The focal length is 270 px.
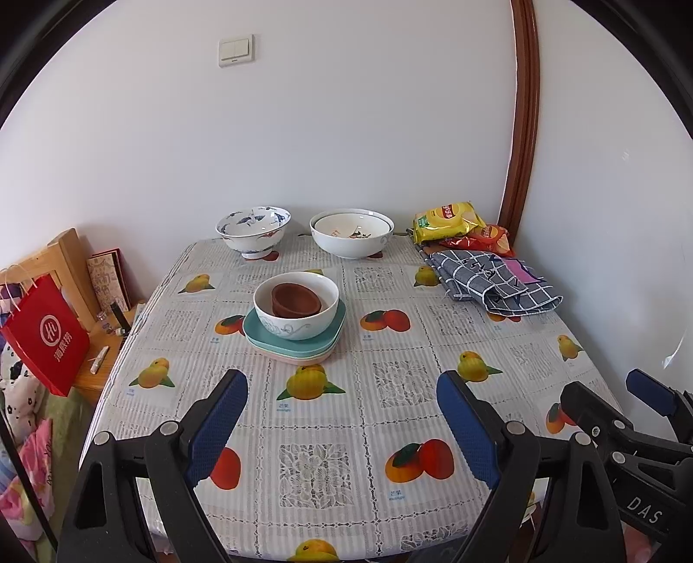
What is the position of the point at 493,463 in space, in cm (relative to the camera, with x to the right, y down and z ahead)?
(4.6, 4.9, 6.0)

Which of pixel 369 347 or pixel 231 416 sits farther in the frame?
pixel 369 347

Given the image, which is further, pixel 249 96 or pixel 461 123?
pixel 461 123

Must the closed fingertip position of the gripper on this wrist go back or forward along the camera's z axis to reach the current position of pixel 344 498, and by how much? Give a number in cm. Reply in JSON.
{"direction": "forward", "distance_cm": 9.4}

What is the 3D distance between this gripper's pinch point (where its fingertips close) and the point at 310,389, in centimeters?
22.4

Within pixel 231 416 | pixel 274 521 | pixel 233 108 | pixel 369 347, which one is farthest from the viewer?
pixel 233 108

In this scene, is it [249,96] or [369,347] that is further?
[249,96]

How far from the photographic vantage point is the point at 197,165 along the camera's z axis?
1.845 feet

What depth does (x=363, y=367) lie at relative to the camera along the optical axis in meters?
0.366

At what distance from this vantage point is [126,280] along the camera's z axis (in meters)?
0.709

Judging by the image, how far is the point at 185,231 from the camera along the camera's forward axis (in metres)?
0.661

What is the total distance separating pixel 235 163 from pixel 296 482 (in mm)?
688

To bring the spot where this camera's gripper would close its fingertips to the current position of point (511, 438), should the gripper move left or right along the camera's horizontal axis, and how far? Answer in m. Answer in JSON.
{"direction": "right", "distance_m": 0.055}

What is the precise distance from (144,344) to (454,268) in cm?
59.5

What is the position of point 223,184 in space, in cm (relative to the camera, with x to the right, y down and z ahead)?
(-31.4, -31.1, 60.8)

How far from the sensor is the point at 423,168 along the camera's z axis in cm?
64.6

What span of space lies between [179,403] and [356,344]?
276 millimetres

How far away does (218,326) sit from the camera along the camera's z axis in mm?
420

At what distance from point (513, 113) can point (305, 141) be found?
63.7 centimetres

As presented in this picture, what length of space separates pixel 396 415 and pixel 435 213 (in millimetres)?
522

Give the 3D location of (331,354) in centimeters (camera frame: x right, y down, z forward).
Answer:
(-1.6, 7.7, 38.6)

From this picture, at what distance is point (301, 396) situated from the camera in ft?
1.072

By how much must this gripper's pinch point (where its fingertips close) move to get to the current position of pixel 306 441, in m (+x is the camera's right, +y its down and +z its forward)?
(-0.041, 0.127, 0.146)

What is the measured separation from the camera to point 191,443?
0.065 metres

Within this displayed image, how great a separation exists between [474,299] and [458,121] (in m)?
0.502

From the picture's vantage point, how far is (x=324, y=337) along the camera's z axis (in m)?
0.359

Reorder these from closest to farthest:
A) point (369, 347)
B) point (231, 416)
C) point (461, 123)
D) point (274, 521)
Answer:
point (231, 416)
point (274, 521)
point (369, 347)
point (461, 123)
